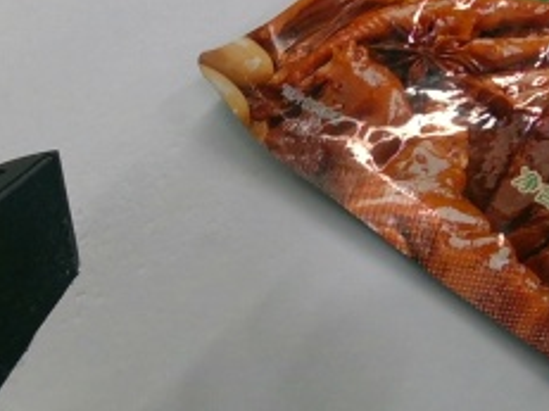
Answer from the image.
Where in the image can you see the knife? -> There isn't a knife in this view.
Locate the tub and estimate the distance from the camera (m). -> No tub in view, so I can't say.
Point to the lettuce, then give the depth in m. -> I'd need a view that shows the lettuce, and this one doesn't.
